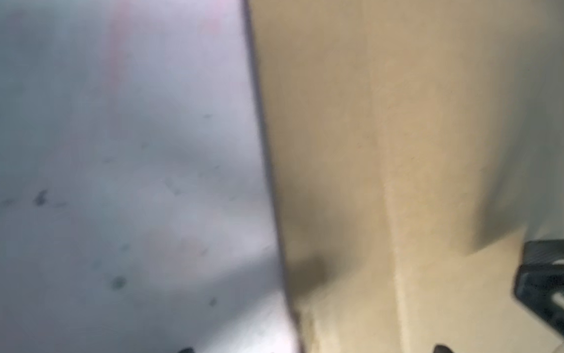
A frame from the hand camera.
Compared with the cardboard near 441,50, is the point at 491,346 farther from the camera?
yep
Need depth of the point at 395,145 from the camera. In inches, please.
5.3 in
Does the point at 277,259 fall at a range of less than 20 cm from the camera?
yep
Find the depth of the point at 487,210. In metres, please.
0.166 m
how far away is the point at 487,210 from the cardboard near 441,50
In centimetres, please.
8.1 cm
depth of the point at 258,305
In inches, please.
4.4 in
